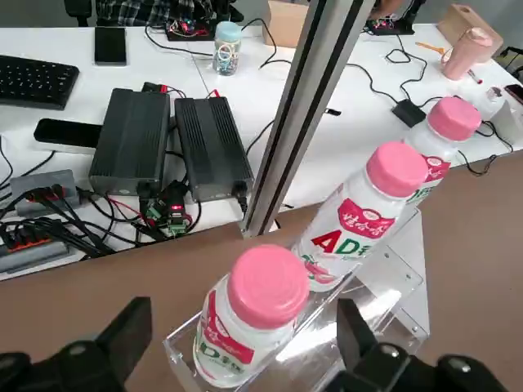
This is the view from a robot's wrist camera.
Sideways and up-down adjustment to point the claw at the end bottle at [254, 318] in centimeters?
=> right by 0.4, down by 0.4
